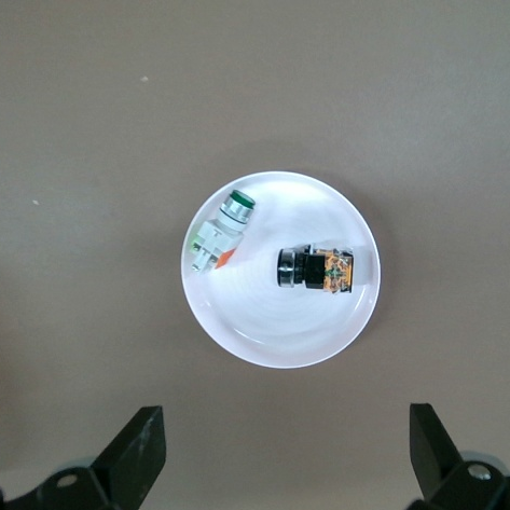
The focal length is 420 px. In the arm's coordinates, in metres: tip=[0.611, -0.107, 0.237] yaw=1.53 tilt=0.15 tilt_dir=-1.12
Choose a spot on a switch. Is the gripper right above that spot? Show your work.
Switch: pixel (314, 270)
Where the gripper would land: (331, 284)
Offset right in the image ≈ -0.015 m
Offset up in the image ≈ 0.013 m
Image right, in the arm's axes = (cos(yaw), sin(yaw)) = (cos(1.53), sin(1.53)) = (0.041, 0.999)
Image up, in the arm's axes = (-sin(yaw), cos(yaw)) = (-0.999, 0.041)
Move = offset right * image right + offset up * image up = -0.015 * (0.041, 0.999) + 0.013 * (-0.999, 0.041) = (-0.014, -0.014) m
Target = tip + move = (0.611, -0.107) + (-0.014, -0.014) = (0.597, -0.121) m
Length of the move = sqrt((-0.014)^2 + (-0.014)^2) = 0.01980 m
Lined up (within 0.02 m)? 0.01980 < 0.02, so yes
